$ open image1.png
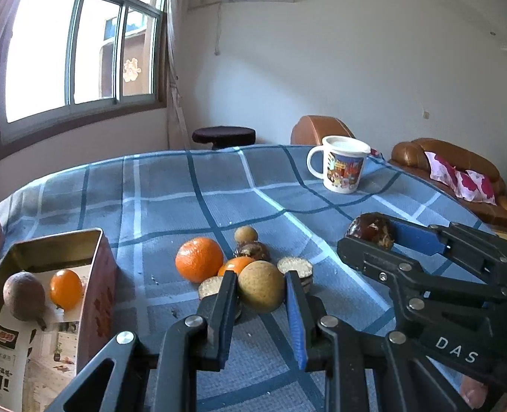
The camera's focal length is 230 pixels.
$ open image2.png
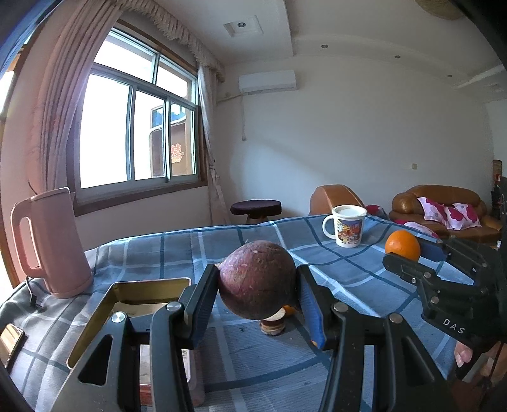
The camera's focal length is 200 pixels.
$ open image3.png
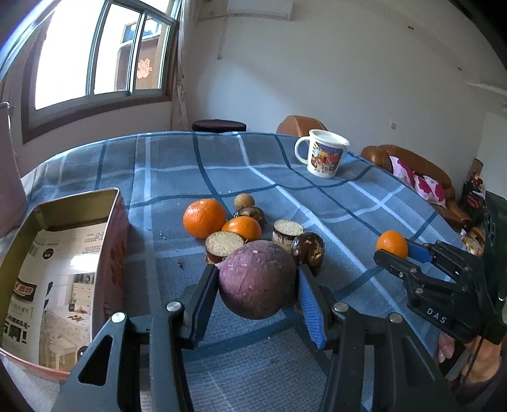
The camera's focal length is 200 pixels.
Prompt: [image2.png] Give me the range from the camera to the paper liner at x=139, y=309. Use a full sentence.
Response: The z-distance from the camera to the paper liner at x=139, y=309 is 0.26 meters.

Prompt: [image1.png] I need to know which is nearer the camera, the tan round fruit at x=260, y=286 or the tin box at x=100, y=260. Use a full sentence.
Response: Of the two, the tan round fruit at x=260, y=286 and the tin box at x=100, y=260, the one nearest the camera is the tan round fruit.

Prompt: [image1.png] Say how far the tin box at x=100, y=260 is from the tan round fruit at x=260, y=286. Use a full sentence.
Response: Between the tin box at x=100, y=260 and the tan round fruit at x=260, y=286, the distance is 0.16 meters.

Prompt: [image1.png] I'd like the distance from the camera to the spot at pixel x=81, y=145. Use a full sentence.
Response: Measured from the camera, the spot at pixel x=81, y=145 is 1.11 meters away.

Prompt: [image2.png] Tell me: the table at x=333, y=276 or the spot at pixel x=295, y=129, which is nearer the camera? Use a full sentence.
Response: Between the table at x=333, y=276 and the spot at pixel x=295, y=129, the lens is nearest to the table at x=333, y=276.

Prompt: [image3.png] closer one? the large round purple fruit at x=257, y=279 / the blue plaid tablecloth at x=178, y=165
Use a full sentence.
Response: Of the large round purple fruit at x=257, y=279 and the blue plaid tablecloth at x=178, y=165, the camera is closer to the large round purple fruit.

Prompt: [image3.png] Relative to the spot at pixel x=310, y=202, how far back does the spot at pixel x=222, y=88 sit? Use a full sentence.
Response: The spot at pixel x=222, y=88 is farther from the camera than the spot at pixel x=310, y=202 by 1.75 meters.

